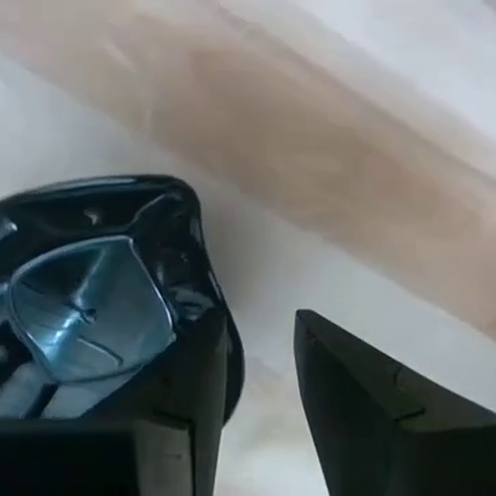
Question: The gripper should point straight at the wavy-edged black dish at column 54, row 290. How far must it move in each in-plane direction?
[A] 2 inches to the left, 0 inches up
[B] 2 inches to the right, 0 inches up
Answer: [A] 2 inches to the left, 0 inches up

